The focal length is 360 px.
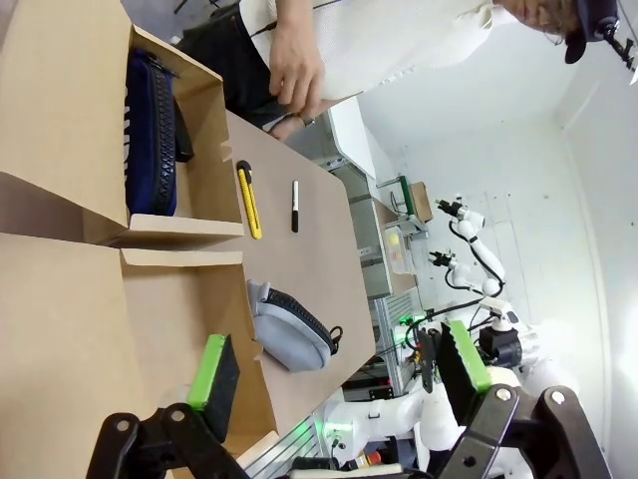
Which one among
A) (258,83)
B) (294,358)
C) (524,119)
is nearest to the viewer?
(294,358)

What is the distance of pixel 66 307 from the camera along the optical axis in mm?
190

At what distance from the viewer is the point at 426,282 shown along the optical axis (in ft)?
10.344

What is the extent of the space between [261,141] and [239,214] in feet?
1.112

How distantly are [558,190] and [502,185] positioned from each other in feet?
1.949

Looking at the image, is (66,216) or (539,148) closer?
(66,216)

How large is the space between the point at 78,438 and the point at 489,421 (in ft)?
0.713

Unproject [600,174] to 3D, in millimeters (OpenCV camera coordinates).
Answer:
(2544, -637, 2518)

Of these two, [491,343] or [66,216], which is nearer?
[66,216]

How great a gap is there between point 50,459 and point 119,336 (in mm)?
121

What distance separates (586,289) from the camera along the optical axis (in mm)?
2792

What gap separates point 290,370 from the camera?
2.110ft

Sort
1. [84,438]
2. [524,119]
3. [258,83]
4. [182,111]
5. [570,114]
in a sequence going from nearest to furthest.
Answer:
[84,438] < [182,111] < [258,83] < [570,114] < [524,119]

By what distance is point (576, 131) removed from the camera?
2.718 metres

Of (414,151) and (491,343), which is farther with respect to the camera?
(414,151)

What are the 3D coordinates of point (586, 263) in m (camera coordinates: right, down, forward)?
(2.578, 0.184, 2.811)

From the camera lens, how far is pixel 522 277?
3.064 meters

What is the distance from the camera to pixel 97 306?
22.4 centimetres

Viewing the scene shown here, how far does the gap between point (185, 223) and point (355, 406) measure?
0.860m

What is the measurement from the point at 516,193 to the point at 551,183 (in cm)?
39.6

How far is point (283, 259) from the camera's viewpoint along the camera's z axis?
2.374 ft

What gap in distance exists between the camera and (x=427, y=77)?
243.0 cm

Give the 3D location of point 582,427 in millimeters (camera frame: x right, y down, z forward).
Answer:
(72, 50, 70)
